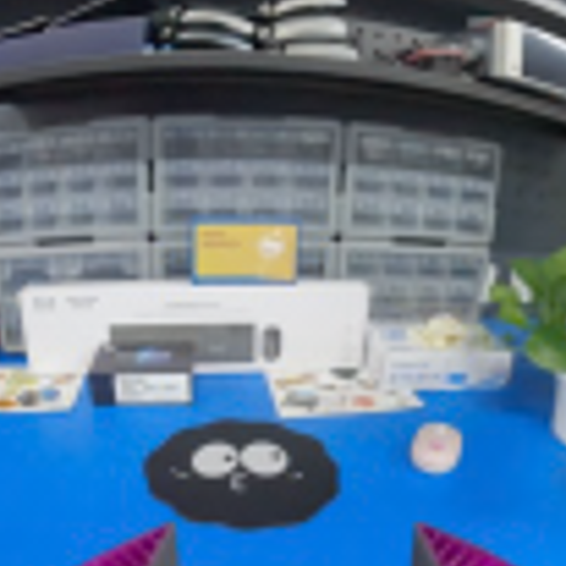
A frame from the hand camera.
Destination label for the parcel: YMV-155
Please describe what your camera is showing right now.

Your gripper's tips point over a blue surface holding a black mat with a cartoon face, a small pale pink object, several boxes and a leafy plant, with clear compartment cases behind them.

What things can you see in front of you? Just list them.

Boxes, clear storage cases, black mat with a face, small pale pink object, green plant, sticker-like sheets

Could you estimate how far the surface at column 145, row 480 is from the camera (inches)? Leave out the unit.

19

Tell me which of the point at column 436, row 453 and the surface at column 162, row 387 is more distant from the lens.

surface at column 162, row 387

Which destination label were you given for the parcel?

YMV-155

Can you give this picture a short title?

Blue desk with a cartoon-faced mat

